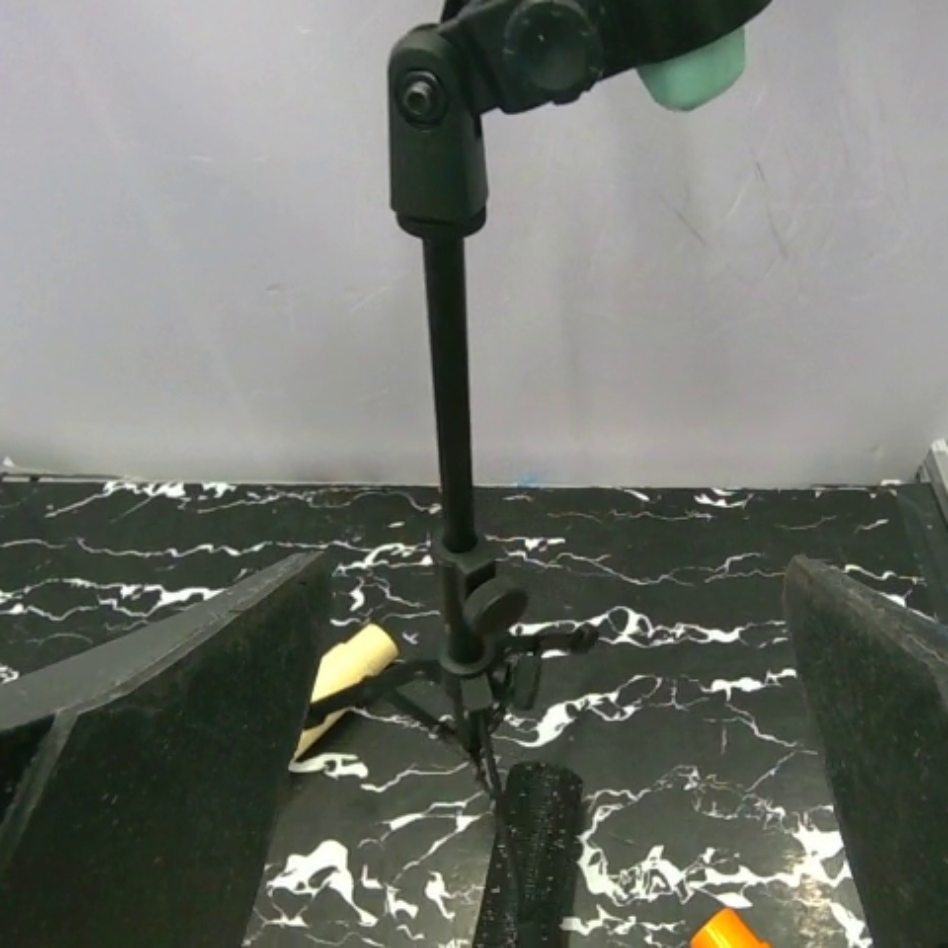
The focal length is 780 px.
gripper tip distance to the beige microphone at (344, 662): 32 centimetres
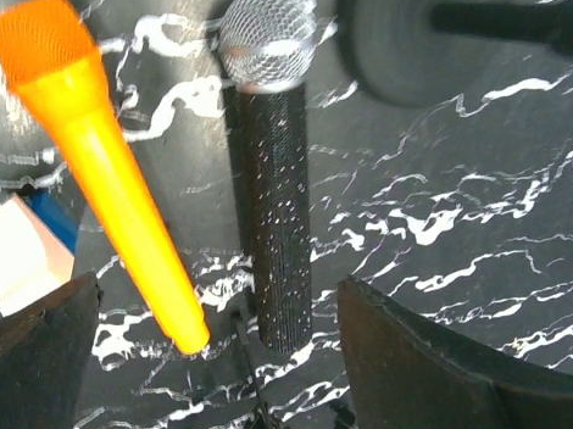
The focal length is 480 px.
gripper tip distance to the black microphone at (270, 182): 14 centimetres
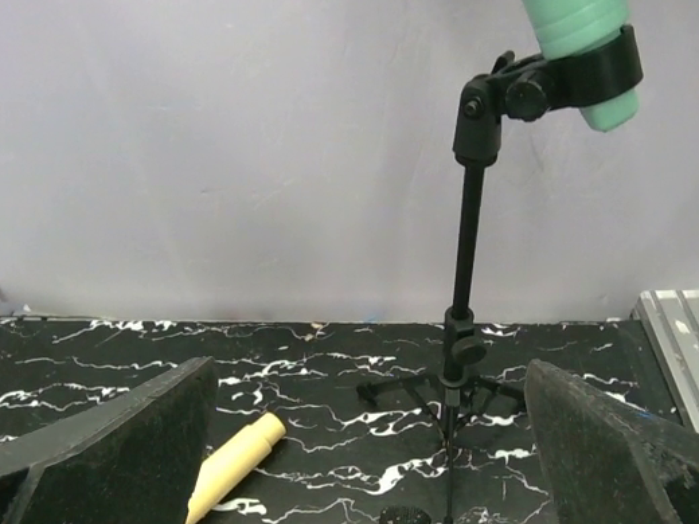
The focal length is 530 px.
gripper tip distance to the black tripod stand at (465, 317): 20 centimetres
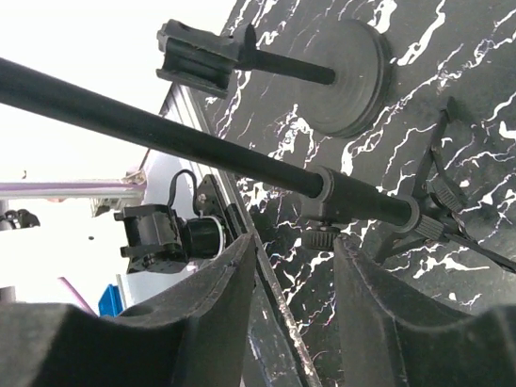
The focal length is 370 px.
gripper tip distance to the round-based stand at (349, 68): 25 centimetres
